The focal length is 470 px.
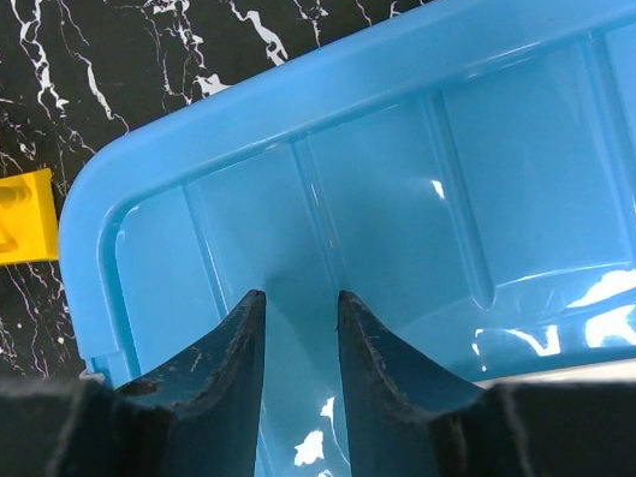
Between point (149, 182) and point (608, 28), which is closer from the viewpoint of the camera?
point (608, 28)

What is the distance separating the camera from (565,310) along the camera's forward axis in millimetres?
129

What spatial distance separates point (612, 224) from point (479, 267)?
3.5 cm

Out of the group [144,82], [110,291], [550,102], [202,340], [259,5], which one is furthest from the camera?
[144,82]

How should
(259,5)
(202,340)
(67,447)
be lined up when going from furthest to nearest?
(259,5) > (202,340) > (67,447)

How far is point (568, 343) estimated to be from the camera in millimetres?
130

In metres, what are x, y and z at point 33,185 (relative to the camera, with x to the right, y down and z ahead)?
(-0.238, -0.044, 0.387)

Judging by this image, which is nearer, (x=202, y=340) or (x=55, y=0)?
(x=202, y=340)

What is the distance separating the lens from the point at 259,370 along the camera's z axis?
0.122 meters

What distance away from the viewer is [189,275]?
0.162 m

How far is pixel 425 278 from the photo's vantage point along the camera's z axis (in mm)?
139

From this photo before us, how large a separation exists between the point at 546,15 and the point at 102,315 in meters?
0.167

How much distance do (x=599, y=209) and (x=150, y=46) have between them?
34.1 cm

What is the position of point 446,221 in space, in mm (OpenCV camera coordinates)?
(37, -5, 135)

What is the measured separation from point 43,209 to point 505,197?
38.6 centimetres

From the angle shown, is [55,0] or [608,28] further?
[55,0]

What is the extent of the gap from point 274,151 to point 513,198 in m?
0.071

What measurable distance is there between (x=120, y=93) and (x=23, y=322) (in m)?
0.231

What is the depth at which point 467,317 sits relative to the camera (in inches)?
5.40

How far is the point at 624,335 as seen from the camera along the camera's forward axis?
0.415ft

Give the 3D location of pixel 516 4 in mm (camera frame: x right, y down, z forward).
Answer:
(50, -60, 120)

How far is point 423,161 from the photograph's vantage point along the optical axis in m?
0.135

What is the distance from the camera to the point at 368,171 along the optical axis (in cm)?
13.9
